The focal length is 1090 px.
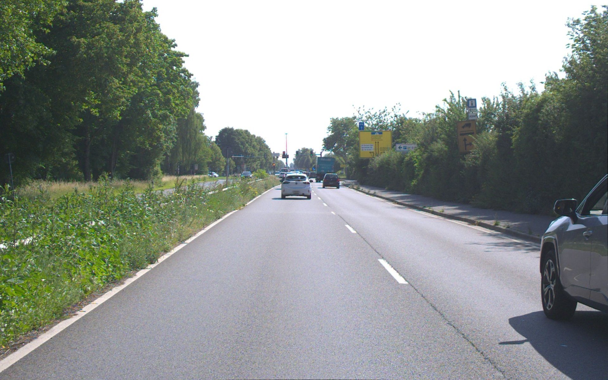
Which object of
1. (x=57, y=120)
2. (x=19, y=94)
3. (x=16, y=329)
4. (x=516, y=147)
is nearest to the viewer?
(x=16, y=329)

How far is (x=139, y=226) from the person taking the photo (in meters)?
17.4

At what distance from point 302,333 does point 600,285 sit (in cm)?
276

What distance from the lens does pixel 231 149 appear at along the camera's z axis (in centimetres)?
5423

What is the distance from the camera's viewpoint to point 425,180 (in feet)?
233

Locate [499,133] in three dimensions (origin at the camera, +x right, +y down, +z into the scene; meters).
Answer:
(8.45, -2.23, 46.34)

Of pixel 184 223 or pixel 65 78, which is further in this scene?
pixel 65 78

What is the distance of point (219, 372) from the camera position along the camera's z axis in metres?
8.14

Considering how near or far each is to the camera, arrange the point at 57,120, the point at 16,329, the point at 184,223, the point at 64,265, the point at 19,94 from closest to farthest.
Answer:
the point at 16,329 → the point at 64,265 → the point at 184,223 → the point at 19,94 → the point at 57,120

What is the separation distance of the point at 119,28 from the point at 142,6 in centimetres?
337

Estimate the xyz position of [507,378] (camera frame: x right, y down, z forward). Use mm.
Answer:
(1527, 1422, 8081)

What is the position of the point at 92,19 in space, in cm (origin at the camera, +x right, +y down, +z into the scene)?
(-1103, -874, 5713)

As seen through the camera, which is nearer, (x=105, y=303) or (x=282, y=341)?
(x=282, y=341)

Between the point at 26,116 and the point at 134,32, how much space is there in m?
7.38

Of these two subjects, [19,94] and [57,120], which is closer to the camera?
[19,94]

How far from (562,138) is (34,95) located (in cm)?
2968

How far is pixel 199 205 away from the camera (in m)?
27.8

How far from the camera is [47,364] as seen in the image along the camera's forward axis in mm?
8328

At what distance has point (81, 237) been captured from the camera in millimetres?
13666

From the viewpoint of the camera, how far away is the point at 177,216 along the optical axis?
914 inches

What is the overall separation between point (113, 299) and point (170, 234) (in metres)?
7.61

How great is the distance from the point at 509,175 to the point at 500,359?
3439 cm

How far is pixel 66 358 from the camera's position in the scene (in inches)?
343
